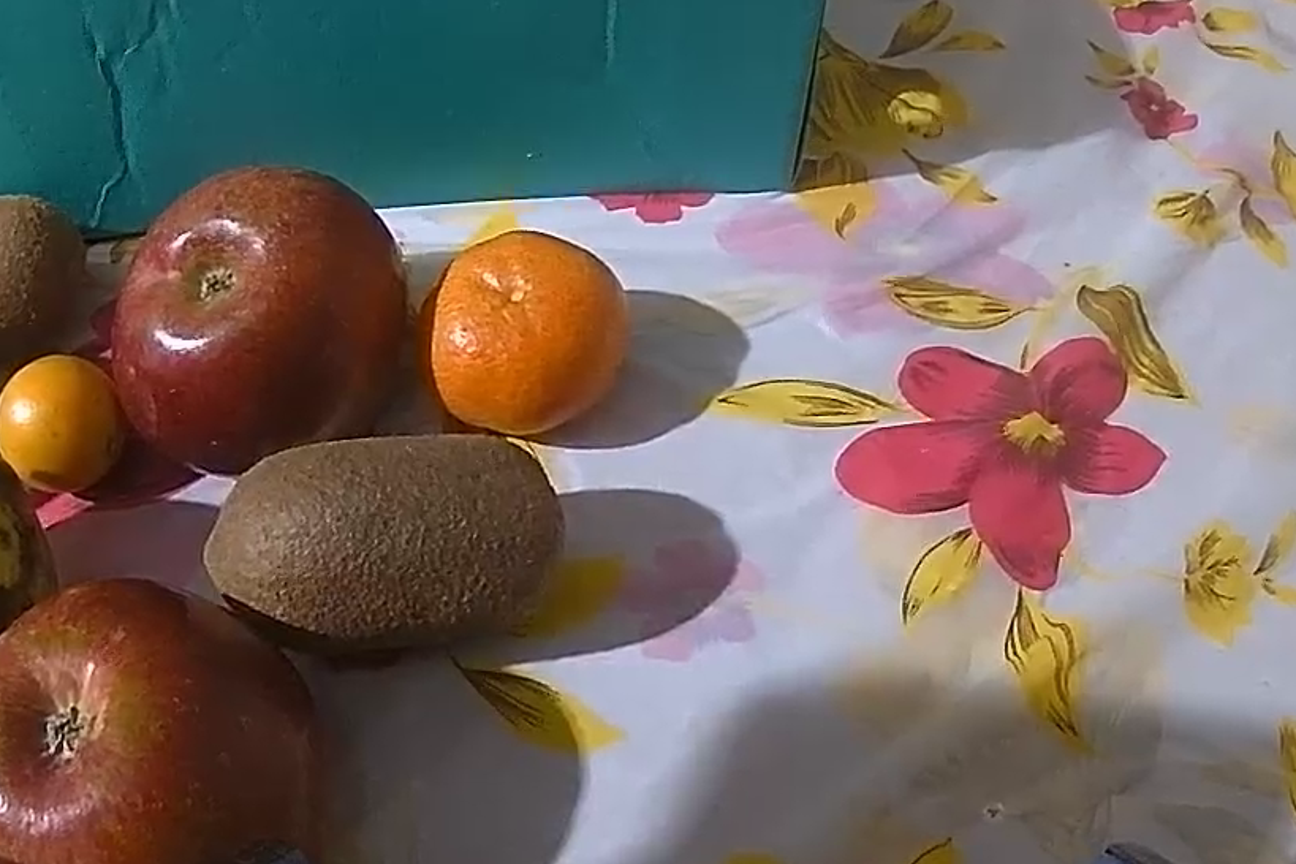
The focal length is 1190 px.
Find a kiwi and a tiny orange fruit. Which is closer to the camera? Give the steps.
Kiwi: at (348, 541), depth ≈ 20.0 cm
Tiny orange fruit: at (524, 320), depth ≈ 23.9 cm
Comparison: 20.0 < 23.9
Closer: kiwi
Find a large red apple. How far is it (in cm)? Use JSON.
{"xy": [261, 306], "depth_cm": 22.0}
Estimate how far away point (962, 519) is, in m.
0.262
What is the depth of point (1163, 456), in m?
0.279
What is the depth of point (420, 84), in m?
0.263
